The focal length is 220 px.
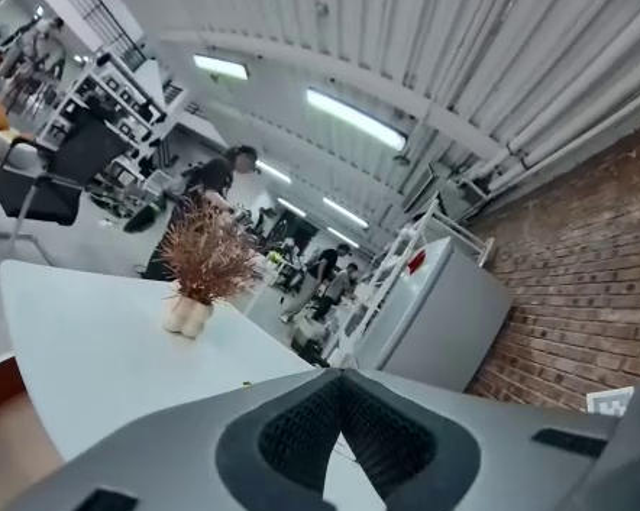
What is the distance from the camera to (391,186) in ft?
11.841

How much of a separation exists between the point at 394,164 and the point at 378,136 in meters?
1.070

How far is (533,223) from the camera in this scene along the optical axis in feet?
3.894

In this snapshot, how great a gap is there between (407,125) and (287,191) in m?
3.280

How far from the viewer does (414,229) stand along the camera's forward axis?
5.737 feet

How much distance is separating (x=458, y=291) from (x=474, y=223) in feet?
5.843

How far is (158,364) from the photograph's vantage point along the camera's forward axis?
0.282 m

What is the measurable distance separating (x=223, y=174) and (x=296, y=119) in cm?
239.4

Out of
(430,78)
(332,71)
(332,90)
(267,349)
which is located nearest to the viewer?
(267,349)

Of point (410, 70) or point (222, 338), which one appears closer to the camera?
point (222, 338)

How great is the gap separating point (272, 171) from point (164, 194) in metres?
3.478

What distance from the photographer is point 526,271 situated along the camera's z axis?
1.060 m

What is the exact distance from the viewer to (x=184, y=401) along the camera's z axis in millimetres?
252

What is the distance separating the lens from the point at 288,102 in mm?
3043

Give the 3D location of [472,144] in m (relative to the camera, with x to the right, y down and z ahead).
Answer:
(1.394, -1.052, 1.636)

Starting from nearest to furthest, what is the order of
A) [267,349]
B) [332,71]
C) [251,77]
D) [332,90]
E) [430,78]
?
[267,349] → [430,78] → [332,71] → [332,90] → [251,77]

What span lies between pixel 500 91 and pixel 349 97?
1.663 metres

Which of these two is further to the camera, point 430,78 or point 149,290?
point 430,78

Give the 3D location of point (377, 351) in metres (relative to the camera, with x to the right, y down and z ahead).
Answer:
(0.287, 0.489, 1.037)

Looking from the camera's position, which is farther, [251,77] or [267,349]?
[251,77]

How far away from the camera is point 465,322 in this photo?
0.976m

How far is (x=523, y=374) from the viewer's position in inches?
27.62

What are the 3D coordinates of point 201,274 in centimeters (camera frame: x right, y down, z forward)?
(-20.5, 3.2, 36.0)
